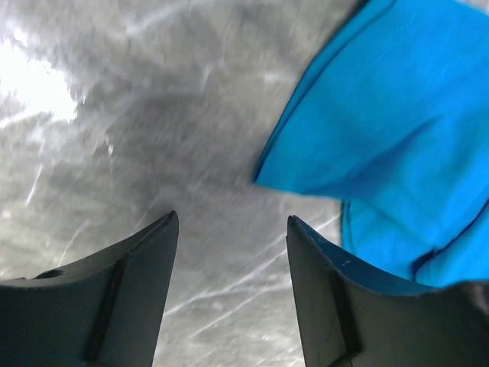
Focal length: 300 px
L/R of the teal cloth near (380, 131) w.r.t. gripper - Right.
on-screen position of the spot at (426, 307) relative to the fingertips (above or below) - Below.
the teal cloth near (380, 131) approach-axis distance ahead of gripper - 41 mm.
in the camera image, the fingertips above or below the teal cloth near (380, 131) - Below.
